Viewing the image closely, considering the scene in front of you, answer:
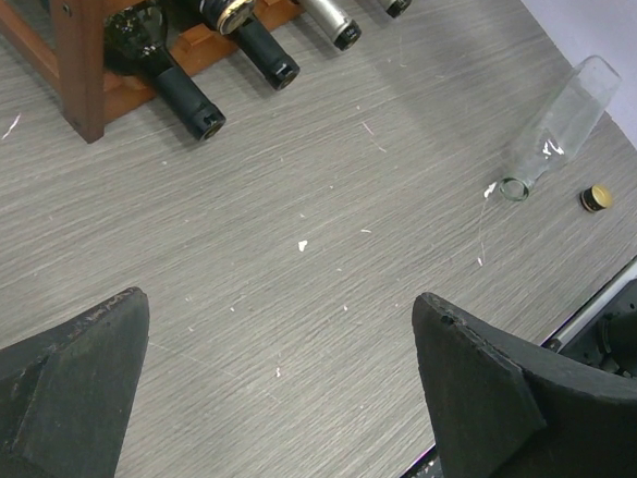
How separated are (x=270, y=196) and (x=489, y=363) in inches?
12.71

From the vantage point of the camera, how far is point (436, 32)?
57.7cm

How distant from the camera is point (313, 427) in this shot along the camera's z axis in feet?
1.124

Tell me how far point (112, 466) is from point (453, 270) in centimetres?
38.0

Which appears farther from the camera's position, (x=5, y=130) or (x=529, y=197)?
(x=529, y=197)

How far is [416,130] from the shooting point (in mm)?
501

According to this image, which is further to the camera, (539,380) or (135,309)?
(135,309)

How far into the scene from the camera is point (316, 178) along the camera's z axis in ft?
1.403

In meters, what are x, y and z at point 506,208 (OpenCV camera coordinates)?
(0.198, -0.032, 0.510)

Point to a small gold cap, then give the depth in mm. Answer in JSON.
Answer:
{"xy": [595, 197], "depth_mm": 548}

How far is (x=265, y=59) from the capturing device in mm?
404

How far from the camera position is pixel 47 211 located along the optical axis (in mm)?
324

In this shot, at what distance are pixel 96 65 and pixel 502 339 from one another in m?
0.292

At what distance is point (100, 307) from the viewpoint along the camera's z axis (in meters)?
0.121

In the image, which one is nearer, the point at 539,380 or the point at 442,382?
the point at 539,380

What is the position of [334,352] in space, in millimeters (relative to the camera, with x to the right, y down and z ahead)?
(12, 89, 371)

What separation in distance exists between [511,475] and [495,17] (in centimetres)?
67.8

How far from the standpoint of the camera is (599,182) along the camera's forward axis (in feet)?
1.942
